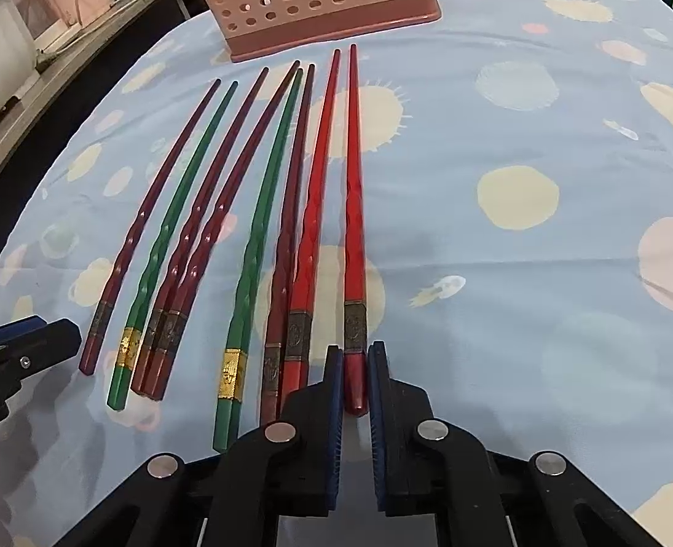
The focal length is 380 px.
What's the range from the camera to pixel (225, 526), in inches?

It's about 1.9 in away.

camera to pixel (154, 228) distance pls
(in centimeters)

Its depth is about 19.9 cm.

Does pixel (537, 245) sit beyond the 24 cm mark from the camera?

No

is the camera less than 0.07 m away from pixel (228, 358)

No

